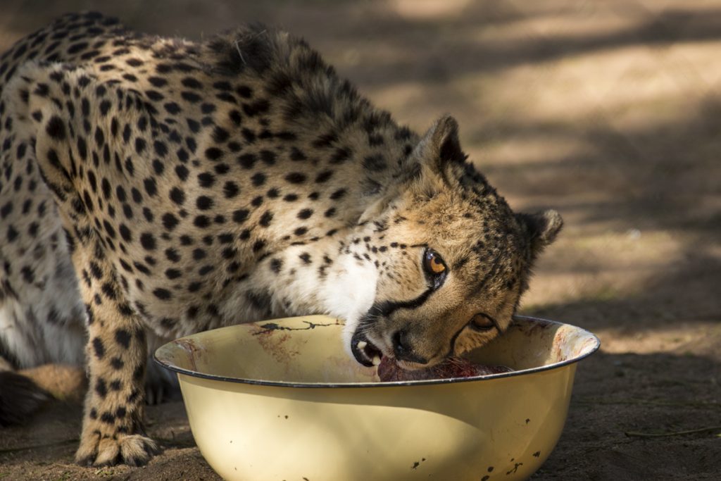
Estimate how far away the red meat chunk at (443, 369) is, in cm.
557.3
